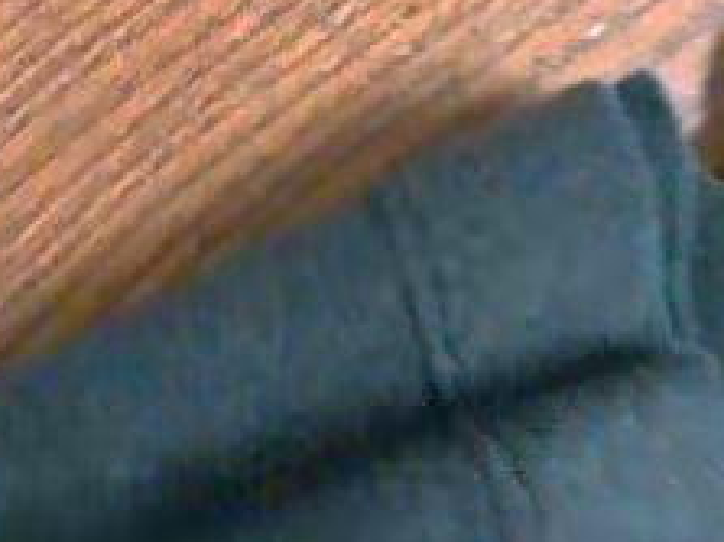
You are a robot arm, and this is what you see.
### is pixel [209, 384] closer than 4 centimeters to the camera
nope

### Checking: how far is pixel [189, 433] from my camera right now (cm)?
10.5 centimeters

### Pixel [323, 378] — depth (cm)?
10.5 centimeters

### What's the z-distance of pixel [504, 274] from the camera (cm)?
10.7 centimeters

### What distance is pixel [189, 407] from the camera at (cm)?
10.5 centimeters

